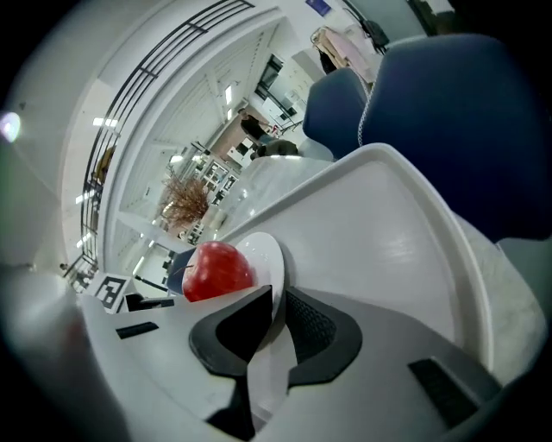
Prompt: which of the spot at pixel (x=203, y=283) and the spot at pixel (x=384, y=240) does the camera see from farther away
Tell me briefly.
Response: The spot at pixel (x=203, y=283).

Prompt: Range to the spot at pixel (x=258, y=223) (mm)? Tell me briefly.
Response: About 225 millimetres from the camera.

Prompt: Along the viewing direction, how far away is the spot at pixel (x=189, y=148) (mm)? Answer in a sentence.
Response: The camera is 1788 millimetres from the spot at pixel (x=189, y=148).

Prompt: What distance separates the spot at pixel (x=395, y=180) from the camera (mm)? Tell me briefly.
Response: Approximately 87 millimetres.

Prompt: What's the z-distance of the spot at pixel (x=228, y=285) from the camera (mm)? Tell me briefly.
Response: Approximately 139 millimetres.

